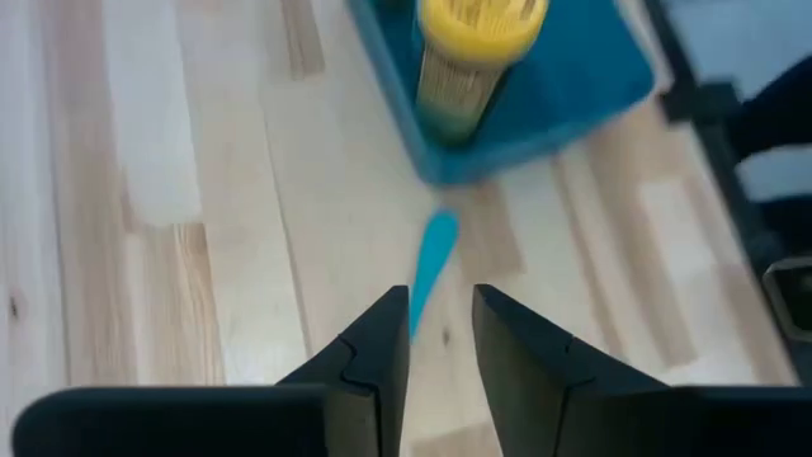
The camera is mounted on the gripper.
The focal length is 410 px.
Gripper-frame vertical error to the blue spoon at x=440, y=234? Down: 0.029 m.
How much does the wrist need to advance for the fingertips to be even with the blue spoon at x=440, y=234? About 0.132 m.
